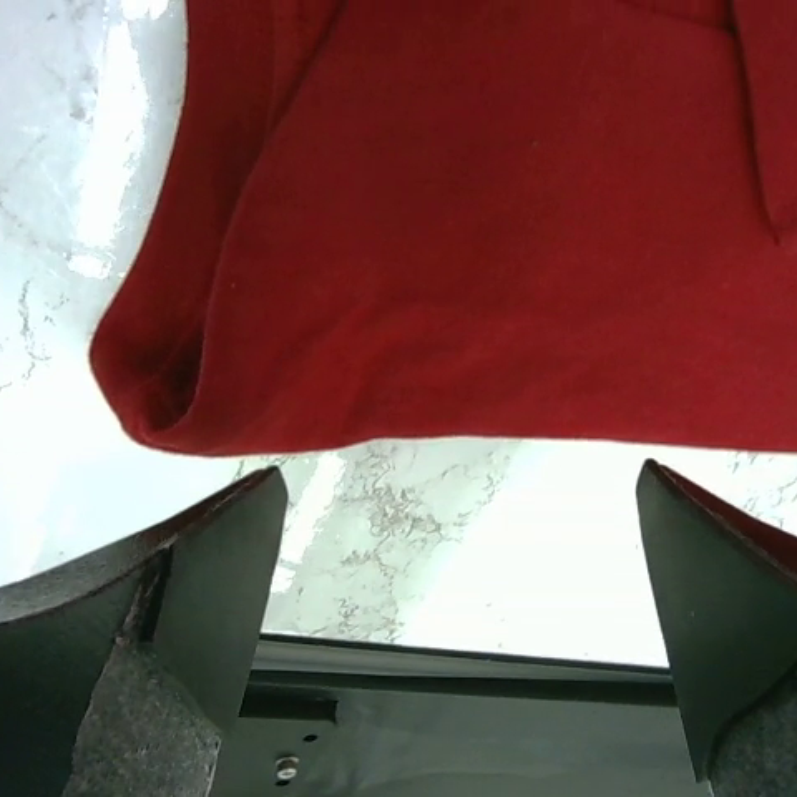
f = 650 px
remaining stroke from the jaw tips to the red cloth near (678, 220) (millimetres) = 77
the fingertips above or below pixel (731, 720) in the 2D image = above
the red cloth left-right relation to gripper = right
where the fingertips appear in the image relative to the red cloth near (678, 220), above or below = below
